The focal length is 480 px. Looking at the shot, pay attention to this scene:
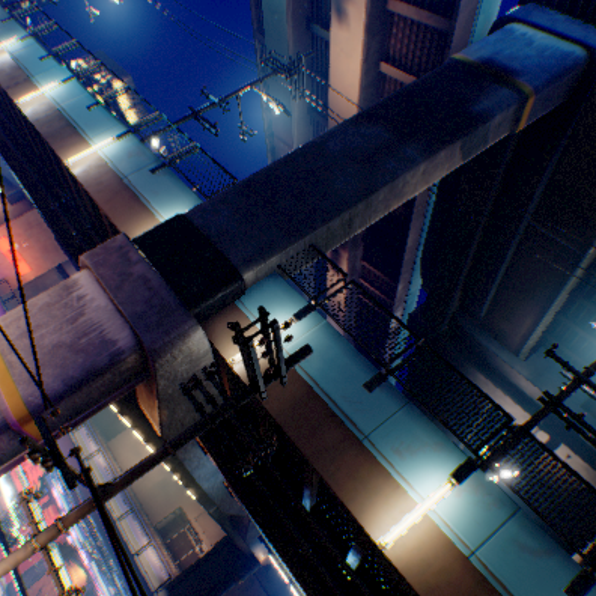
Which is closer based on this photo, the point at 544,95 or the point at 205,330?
the point at 205,330

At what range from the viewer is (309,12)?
25.9m

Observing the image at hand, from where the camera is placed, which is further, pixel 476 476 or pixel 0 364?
pixel 0 364

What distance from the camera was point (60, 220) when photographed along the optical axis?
64.5ft

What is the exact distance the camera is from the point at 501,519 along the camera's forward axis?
356 inches

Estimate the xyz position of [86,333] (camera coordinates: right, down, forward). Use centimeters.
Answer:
(-507, 86, 1112)

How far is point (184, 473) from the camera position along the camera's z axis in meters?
18.9

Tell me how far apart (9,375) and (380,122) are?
41.1 feet

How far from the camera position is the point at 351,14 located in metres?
21.6

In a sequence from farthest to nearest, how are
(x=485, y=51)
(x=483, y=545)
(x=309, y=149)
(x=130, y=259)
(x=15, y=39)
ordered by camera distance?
(x=15, y=39) → (x=485, y=51) → (x=309, y=149) → (x=130, y=259) → (x=483, y=545)

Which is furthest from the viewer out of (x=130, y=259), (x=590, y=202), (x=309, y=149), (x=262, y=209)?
(x=590, y=202)

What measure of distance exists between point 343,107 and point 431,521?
2135 cm

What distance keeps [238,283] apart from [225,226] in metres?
1.93

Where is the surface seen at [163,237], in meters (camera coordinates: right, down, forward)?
(-3.67, -1.62, 12.87)

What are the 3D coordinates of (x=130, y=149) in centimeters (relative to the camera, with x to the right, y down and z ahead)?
(-580, -504, 1644)

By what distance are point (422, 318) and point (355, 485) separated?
2185cm

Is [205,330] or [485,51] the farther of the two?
[485,51]

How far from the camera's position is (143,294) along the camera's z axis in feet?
38.2

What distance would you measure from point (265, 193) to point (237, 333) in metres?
8.03

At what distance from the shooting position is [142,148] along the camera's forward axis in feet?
54.0

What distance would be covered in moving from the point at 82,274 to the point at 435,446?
9510mm

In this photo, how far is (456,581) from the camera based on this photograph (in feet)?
27.8

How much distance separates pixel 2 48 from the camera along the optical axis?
2138 centimetres
